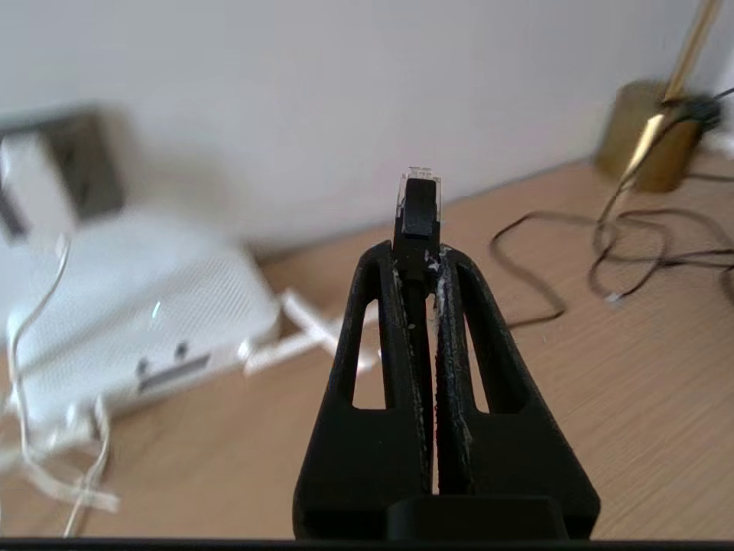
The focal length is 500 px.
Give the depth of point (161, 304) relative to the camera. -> around 47.0 cm
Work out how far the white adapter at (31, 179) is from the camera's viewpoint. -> around 36.0 cm
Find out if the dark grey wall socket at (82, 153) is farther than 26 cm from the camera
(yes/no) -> yes
